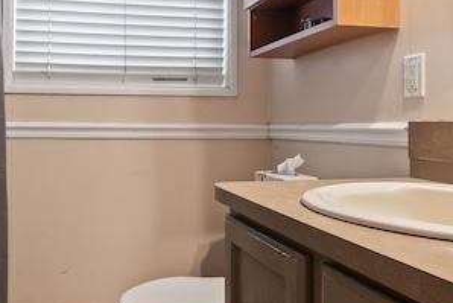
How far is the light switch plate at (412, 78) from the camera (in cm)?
125.6
